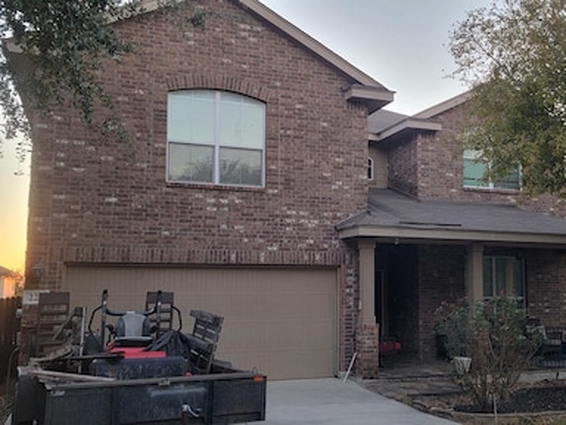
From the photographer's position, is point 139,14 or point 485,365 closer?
point 485,365

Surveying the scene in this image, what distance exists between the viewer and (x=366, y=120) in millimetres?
13493

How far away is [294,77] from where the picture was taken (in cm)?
1302

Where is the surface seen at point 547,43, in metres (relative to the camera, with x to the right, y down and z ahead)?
(3.76, -2.41, 9.07)

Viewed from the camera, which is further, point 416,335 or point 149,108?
point 416,335

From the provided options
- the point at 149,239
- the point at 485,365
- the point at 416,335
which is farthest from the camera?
the point at 416,335

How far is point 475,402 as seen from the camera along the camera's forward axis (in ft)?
31.1

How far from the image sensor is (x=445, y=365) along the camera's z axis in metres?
13.8

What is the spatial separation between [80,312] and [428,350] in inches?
356

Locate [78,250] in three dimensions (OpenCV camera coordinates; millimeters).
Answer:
(-3394, 629, 11343)

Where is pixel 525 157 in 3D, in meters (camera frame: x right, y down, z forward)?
(3.40, -0.78, 8.96)

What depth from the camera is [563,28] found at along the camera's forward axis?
8.96 meters

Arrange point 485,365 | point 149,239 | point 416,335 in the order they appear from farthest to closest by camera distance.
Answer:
point 416,335, point 149,239, point 485,365

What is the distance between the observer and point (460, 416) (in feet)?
29.2

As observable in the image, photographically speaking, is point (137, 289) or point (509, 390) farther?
point (137, 289)

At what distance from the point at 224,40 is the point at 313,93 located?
1981 millimetres

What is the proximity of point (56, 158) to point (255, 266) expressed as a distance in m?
3.91

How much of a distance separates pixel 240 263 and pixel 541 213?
855cm

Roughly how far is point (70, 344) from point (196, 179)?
17.2ft

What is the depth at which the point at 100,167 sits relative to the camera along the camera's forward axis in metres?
11.6

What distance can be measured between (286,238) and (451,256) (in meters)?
5.01

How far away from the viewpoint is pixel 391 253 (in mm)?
16399

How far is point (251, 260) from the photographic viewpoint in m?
12.2
